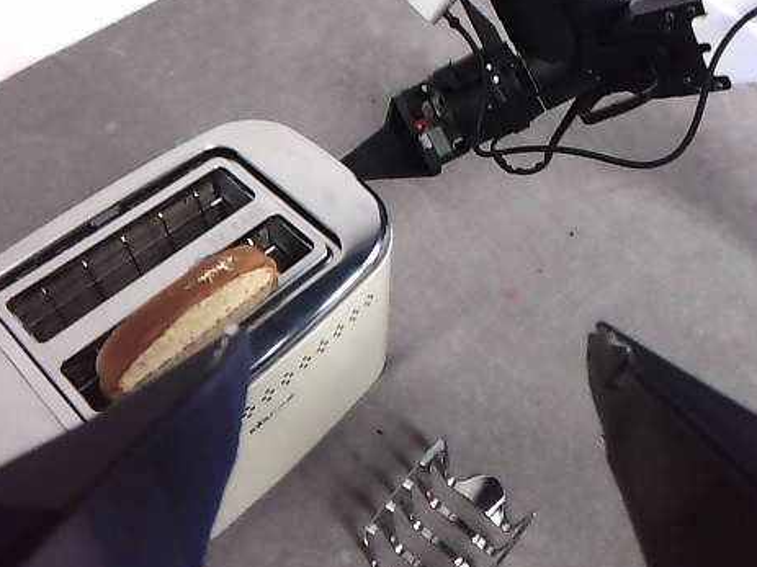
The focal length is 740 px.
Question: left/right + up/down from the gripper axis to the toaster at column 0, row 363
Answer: To line the gripper up with the toaster at column 0, row 363 in its own frame, it should move 0.209 m left and 0.135 m down.

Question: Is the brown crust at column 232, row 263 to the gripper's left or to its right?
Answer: The brown crust at column 232, row 263? left.

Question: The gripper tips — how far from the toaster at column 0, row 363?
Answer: 0.322 m from the fingertips.

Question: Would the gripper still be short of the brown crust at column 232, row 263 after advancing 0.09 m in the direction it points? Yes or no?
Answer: Yes

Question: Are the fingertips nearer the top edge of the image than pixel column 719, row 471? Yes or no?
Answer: Yes.

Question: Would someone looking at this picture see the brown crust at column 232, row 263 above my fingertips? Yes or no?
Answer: Yes.

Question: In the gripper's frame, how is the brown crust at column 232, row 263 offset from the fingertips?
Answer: Go 0.097 m left, 0.092 m down and 0.231 m forward.

